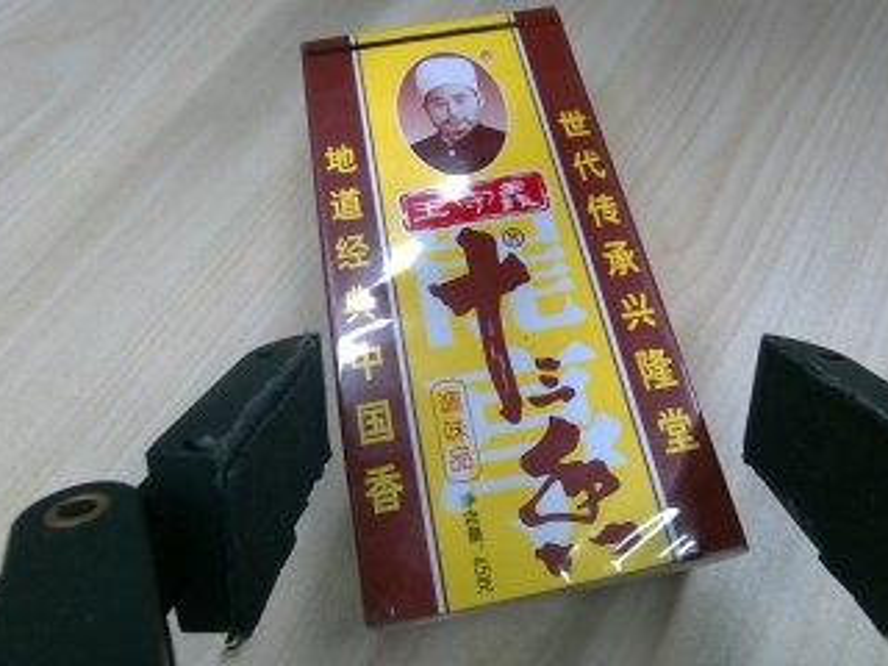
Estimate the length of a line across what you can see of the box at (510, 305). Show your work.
Physical size: about 5.6 cm
Edge pixels: (333, 335), (653, 282)
Apparent size = sqrt((653 - 333)^2 + (335 - 282)^2) = 324 px
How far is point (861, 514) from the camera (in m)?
0.071
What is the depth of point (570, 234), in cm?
10.9
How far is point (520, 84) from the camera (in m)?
0.123
